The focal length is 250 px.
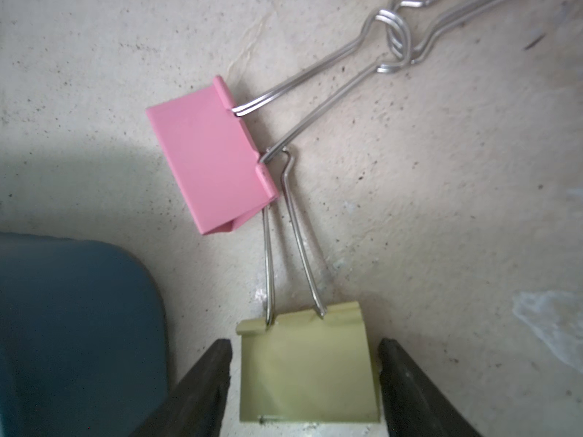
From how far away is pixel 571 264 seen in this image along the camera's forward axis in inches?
2.94

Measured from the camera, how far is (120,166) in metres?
0.136

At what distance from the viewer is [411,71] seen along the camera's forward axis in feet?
0.286

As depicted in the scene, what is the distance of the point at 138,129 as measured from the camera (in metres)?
0.131

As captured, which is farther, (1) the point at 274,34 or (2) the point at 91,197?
(2) the point at 91,197

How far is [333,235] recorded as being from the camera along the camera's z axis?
3.95 inches

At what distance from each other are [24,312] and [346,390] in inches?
4.07

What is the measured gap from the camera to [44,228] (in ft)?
0.527

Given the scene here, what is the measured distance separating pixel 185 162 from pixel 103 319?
6.5cm

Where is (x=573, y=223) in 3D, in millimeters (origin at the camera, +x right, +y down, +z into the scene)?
(91, 2, 74)

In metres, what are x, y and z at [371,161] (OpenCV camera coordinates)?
(0.031, -0.020, 0.093)

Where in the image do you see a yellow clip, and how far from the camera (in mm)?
[308,374], 88 mm

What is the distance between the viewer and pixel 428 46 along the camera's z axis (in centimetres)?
8.4

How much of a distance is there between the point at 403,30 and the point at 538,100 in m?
0.050

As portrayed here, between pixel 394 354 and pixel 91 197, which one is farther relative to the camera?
pixel 91 197

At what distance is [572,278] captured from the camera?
75mm

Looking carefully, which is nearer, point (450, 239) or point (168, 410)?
point (168, 410)
